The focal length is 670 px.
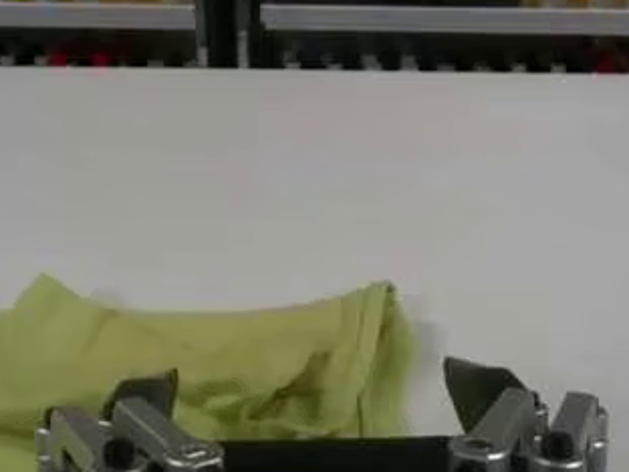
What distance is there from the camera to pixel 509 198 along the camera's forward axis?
45.2cm

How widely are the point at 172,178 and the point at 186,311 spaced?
14.8 cm

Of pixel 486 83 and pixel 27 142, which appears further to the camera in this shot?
pixel 486 83

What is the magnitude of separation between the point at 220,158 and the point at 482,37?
928 millimetres

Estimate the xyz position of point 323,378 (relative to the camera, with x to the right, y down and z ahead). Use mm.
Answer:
(4, 64, 304)

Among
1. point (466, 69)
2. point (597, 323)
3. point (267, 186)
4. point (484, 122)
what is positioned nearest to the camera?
point (597, 323)

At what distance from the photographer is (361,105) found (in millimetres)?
576

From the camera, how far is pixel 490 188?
18.30 inches

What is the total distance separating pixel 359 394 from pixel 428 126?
0.31 m

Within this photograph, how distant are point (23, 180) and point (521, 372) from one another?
34.5cm

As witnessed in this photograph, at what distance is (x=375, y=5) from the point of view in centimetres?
107.5

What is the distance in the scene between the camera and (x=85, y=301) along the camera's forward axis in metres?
0.34

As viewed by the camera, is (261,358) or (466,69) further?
(466,69)

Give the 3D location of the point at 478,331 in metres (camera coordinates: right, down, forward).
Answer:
(0.084, 0.049, 0.343)

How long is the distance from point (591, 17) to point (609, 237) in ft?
2.57

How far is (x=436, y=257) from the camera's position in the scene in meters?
0.40

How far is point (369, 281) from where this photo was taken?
37.4 centimetres

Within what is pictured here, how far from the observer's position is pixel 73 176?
0.46 meters

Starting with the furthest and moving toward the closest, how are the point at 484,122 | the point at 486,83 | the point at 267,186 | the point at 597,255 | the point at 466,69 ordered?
the point at 466,69, the point at 486,83, the point at 484,122, the point at 267,186, the point at 597,255

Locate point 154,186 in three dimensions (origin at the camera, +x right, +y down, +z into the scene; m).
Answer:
(-0.110, -0.034, 0.456)

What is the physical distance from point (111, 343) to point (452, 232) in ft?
0.70

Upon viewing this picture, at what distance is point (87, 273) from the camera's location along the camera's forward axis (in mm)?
374

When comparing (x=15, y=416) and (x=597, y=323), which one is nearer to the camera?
(x=15, y=416)
